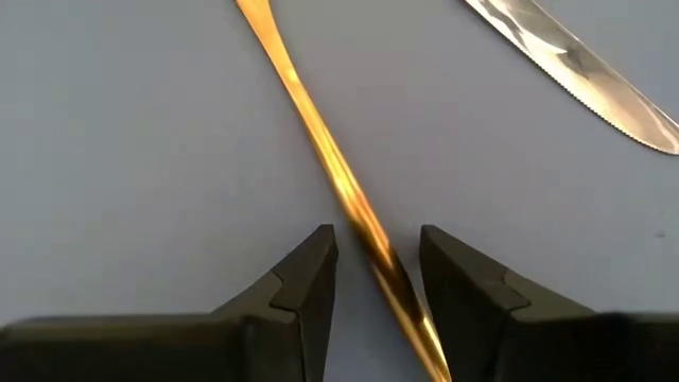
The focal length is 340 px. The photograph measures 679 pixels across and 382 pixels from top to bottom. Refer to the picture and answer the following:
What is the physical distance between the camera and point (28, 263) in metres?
0.101

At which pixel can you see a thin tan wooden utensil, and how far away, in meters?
(309, 118), 0.113 meters

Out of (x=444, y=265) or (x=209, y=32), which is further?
(x=209, y=32)

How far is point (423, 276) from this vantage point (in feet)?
0.323

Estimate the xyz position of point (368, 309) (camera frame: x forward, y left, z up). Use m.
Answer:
(0.105, -0.009, -0.037)

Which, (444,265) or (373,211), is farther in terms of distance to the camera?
(373,211)

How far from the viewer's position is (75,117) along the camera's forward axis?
109 millimetres

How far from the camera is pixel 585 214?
0.114 metres

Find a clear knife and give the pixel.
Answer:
(573, 64)

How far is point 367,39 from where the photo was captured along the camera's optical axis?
11.9 cm

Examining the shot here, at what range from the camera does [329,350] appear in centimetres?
10.1

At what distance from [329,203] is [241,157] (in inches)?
1.25

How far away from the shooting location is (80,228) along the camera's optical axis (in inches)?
4.06

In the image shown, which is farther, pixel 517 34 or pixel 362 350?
pixel 517 34

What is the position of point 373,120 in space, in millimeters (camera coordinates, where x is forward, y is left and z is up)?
(115, -12, 23)

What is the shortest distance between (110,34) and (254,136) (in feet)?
0.197

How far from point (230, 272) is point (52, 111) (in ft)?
0.252

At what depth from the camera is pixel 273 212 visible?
107mm

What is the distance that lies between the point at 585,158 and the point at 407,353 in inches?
3.49
